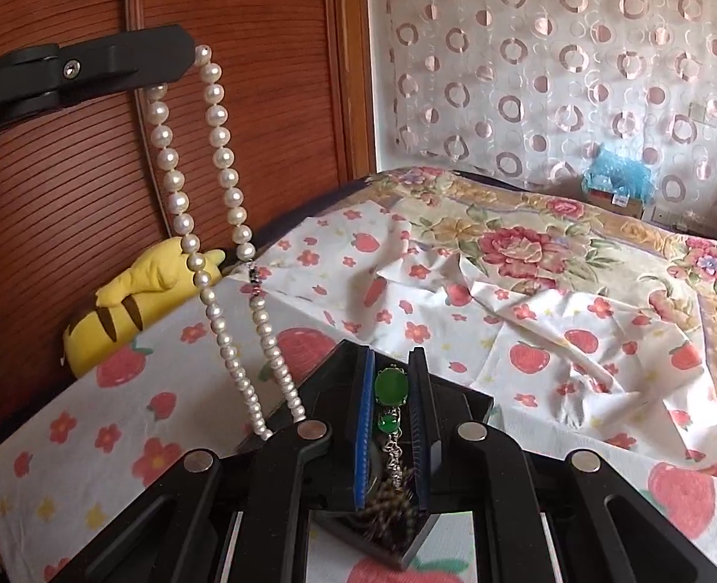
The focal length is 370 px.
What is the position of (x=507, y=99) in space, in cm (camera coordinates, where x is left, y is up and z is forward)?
(-77.3, 100.7, 162.7)

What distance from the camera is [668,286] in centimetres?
74.5

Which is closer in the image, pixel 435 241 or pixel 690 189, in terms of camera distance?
pixel 435 241

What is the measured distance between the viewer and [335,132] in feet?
4.123

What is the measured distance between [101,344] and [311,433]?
0.649m

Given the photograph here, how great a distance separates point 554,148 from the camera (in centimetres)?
162.8

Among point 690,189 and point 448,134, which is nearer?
point 690,189

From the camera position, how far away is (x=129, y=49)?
0.072m

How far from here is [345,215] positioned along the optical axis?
3.559ft

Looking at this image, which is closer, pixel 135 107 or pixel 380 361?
pixel 380 361

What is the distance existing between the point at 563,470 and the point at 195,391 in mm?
346

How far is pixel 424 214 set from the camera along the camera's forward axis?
1.153 meters

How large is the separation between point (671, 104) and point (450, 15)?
1.255 m

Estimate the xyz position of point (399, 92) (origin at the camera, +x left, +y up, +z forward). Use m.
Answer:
(-0.233, 1.200, 1.983)

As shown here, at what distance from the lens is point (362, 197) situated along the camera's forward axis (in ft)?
3.934

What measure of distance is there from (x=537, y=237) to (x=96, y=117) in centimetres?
125.0

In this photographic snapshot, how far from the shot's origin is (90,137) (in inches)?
24.96

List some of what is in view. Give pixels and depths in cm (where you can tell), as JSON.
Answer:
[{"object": "box", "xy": [388, 529], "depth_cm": 19.6}, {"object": "yellow plush toy", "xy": [137, 296], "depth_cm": 61.7}, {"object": "necklace", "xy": [235, 197]}, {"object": "green pendant", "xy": [391, 387], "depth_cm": 11.1}, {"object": "white strawberry-print cloth", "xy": [572, 356], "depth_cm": 61.4}]
